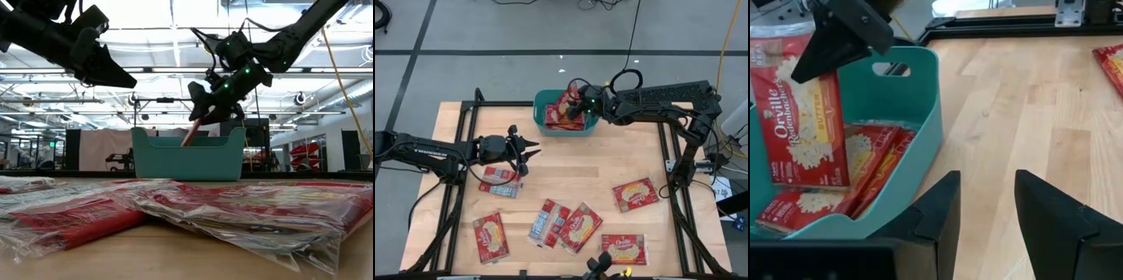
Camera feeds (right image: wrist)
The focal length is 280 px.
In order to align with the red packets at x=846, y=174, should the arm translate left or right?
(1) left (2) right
1
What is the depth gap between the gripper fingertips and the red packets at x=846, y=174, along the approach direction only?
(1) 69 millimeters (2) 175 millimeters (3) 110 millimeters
2
